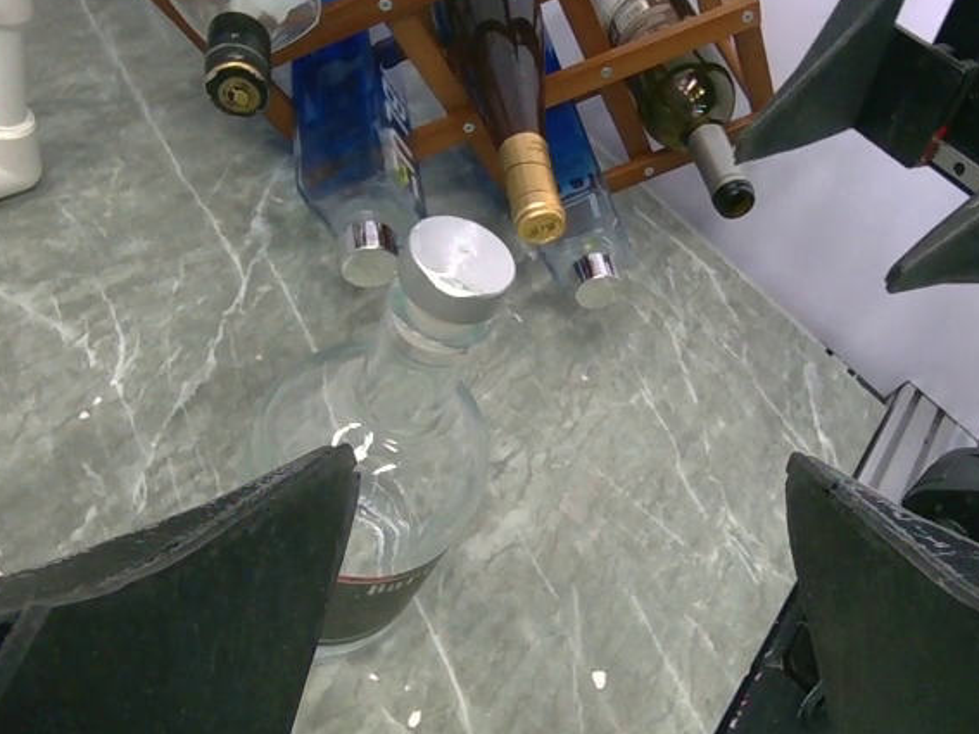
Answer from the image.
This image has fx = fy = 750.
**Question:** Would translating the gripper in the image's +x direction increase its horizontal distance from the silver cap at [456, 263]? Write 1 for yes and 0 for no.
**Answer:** 1

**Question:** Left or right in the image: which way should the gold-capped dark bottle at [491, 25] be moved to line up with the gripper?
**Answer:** Right

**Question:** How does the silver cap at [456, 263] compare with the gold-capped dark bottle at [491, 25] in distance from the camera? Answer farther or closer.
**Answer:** Closer

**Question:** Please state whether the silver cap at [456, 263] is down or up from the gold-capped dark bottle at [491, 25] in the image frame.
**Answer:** Down

